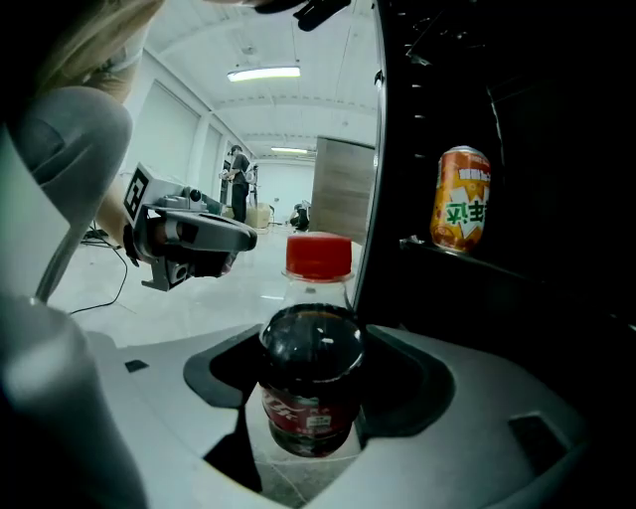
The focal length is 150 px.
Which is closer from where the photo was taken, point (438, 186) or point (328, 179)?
point (438, 186)

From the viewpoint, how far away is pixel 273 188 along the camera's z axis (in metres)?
5.910

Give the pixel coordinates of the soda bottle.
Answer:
(310,377)

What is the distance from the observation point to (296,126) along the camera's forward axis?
12.095ft

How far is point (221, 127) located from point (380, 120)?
5.212 meters

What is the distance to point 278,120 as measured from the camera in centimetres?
336.8

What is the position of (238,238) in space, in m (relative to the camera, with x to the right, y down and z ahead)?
(-0.083, -0.015, 0.146)

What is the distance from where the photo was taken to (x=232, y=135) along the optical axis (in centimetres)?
362.7

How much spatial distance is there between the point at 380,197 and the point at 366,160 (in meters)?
0.742

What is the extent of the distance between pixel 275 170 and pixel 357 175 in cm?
616.3

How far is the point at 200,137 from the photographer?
2.394m

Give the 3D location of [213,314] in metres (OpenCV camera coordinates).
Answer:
(-0.308, 0.185, 0.368)

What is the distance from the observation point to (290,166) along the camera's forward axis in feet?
18.782

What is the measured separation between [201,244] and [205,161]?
4.687m

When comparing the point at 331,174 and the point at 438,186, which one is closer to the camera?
the point at 438,186

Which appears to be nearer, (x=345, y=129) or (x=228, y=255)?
(x=228, y=255)

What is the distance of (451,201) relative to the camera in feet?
0.406

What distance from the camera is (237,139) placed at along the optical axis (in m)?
3.957
